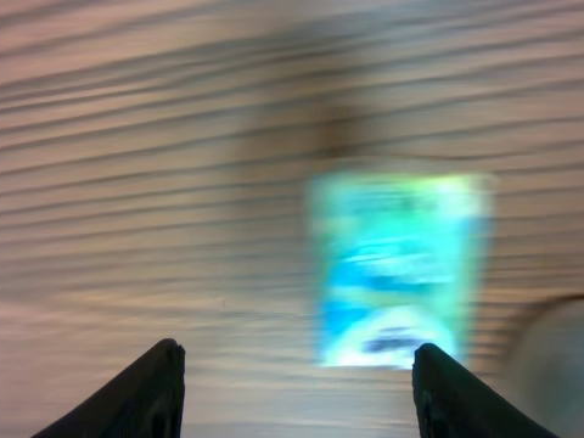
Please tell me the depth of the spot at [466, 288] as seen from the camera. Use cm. It's roughly 15.8 cm from the lens.
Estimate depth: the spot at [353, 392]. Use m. The camera is 0.179 m from the spot at [353, 392].
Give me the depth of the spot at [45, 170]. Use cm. Estimated at 15.4 cm.
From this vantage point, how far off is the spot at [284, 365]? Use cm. That's 17.7 cm.
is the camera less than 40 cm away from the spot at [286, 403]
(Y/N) Y.
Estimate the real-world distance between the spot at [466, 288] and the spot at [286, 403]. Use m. 0.097 m or so.
